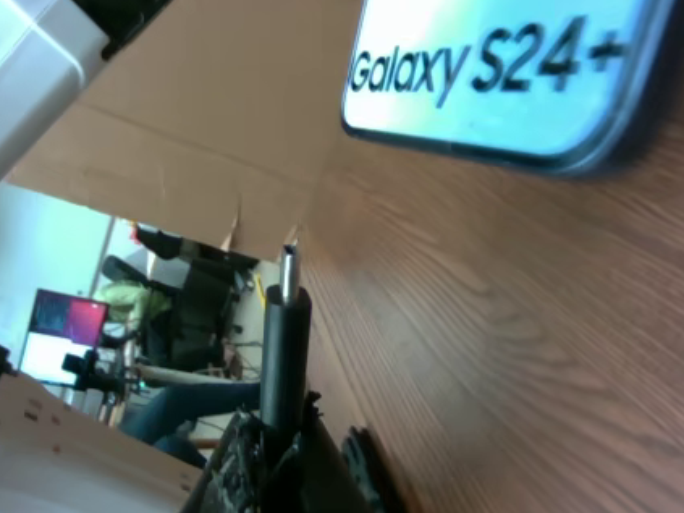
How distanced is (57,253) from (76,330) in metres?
1.310

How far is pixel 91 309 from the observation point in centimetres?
220.9

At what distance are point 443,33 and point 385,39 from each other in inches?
0.77

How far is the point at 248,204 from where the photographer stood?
0.833 m

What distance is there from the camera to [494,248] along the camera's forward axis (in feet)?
1.509

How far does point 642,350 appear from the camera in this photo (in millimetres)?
326

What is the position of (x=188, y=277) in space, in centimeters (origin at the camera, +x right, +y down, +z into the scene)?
(-98.7, 13.5, 329.1)

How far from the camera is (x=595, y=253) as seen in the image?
37.2 centimetres

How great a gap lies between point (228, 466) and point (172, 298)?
10.707 ft

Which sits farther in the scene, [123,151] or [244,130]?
[244,130]

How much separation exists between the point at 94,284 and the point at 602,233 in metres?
3.473

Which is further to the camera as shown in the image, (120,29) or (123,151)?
(123,151)

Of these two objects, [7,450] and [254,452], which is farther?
[7,450]

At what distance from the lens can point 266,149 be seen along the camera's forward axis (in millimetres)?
816

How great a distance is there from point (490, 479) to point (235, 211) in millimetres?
566

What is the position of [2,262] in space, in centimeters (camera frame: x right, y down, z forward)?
(-213.8, 4.2, 310.6)

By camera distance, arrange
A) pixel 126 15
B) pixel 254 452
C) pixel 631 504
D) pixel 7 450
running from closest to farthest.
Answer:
pixel 254 452, pixel 126 15, pixel 7 450, pixel 631 504

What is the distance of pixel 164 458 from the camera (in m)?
0.322

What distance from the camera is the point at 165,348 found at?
121.07 inches

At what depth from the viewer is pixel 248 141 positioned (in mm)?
803

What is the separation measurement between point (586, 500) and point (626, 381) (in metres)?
0.076

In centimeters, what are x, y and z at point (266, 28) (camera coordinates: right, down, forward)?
(-11.2, -33.3, 75.4)

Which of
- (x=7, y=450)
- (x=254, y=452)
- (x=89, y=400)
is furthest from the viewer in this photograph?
(x=89, y=400)
